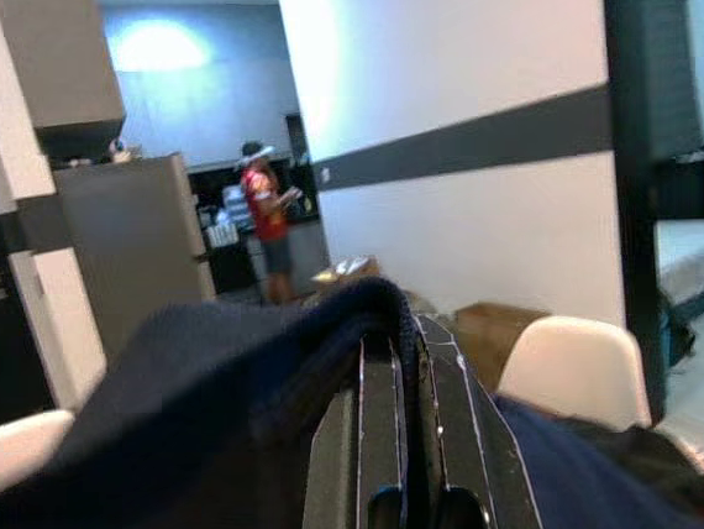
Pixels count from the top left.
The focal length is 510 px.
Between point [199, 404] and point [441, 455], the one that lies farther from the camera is point [199, 404].
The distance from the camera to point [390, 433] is 69 millimeters.
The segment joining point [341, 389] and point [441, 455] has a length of 22 millimeters.
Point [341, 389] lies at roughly 82 millimeters from the camera.
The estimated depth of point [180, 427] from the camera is 100 millimeters.
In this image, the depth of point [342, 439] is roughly 70 millimeters.
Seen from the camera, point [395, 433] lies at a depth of 69 millimeters.
